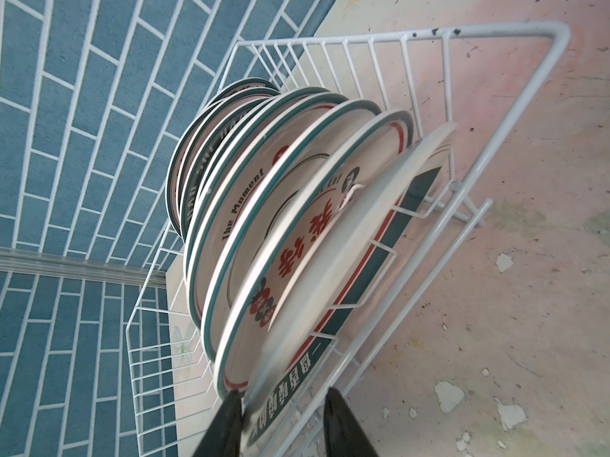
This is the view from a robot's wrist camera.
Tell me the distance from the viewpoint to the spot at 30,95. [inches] The estimated depth of the spot at 30,95 from the camera is 13.8 in.
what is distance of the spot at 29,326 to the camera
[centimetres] From the viewpoint of this photo, the spot at 29,326 is 43.6 cm away.
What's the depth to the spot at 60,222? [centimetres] From where the picture was taken, the spot at 60,222 is about 48.1 cm away.
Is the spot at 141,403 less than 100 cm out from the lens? yes
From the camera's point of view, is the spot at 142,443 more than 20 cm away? yes
